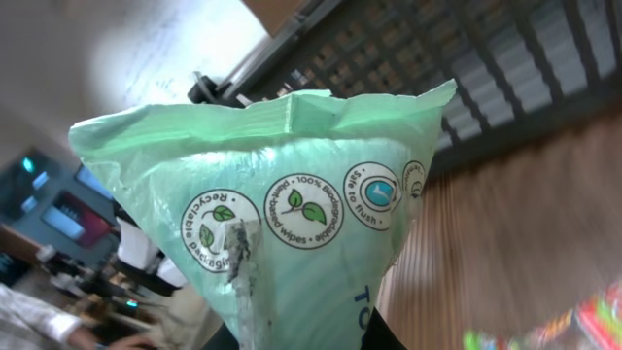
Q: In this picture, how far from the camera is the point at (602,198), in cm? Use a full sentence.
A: The point at (602,198) lies at roughly 27.8 centimeters from the camera.
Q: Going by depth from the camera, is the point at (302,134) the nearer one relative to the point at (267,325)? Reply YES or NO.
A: NO
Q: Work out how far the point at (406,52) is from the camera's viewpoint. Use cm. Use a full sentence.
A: The camera sees the point at (406,52) at a depth of 32.5 centimeters.
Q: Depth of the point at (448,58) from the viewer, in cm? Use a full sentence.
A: The distance from the camera to the point at (448,58) is 32.1 centimeters.
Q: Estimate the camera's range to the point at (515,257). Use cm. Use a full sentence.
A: The z-distance from the camera to the point at (515,257) is 30.0 centimeters.
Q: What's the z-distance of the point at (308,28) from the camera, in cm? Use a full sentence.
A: The point at (308,28) sits 33.0 centimeters from the camera.
